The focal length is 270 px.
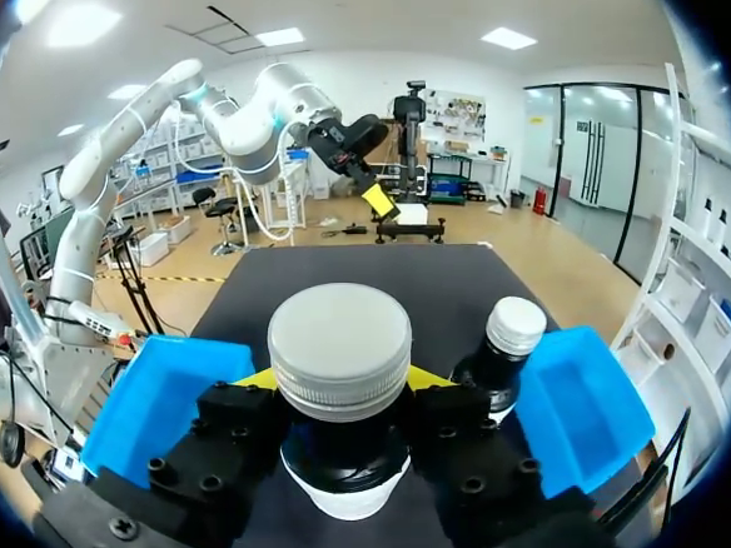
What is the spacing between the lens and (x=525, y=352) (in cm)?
14.3

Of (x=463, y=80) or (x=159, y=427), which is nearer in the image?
(x=159, y=427)

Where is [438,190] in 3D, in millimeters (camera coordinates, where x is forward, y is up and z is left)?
(3792, 1262, -1121)

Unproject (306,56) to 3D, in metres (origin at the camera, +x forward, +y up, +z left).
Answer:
(2.996, 3.370, 0.883)

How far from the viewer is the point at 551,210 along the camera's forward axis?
11.174 ft

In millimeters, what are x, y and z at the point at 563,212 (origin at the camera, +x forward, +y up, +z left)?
(3156, 935, -3069)

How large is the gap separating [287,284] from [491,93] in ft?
15.874

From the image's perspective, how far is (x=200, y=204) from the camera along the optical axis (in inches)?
93.89

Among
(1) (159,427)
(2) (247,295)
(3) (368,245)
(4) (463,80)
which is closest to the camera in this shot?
(1) (159,427)

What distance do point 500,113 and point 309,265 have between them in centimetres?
477.7

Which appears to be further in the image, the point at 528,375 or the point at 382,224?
the point at 382,224

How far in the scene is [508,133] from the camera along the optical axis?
374.0 centimetres

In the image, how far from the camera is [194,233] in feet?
8.885

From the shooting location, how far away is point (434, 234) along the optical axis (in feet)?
8.284

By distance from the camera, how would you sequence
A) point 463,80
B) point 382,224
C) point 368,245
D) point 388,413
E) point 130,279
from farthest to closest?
point 463,80 > point 382,224 > point 130,279 > point 368,245 > point 388,413

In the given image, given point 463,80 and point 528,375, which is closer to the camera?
point 528,375

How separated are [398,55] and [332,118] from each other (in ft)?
13.811

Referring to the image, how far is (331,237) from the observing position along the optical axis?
263.1 centimetres

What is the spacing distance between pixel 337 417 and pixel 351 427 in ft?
0.033

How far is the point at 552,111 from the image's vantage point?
2.873 meters

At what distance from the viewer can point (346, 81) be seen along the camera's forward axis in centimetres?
328.0

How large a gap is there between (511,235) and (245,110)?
10.039ft

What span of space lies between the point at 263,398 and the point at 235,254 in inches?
96.65
